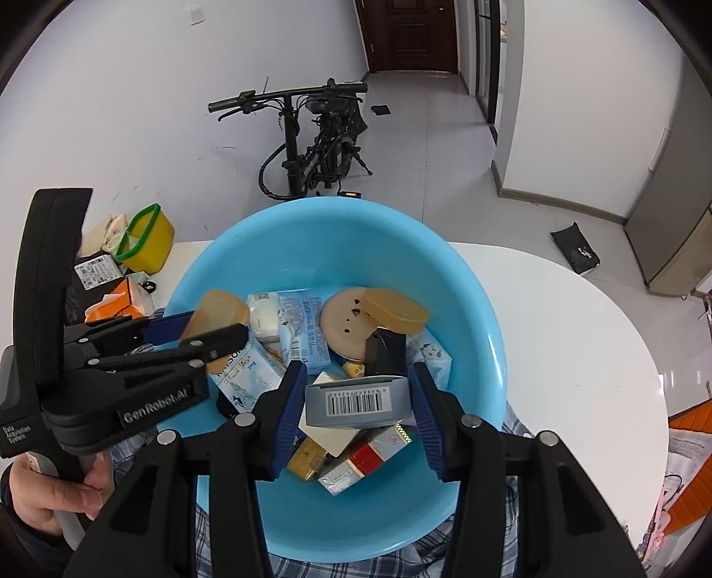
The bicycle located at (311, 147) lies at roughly 105.7 cm from the camera.
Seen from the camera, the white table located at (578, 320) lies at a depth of 28.0 cm.
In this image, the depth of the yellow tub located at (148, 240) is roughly 41.9 cm.
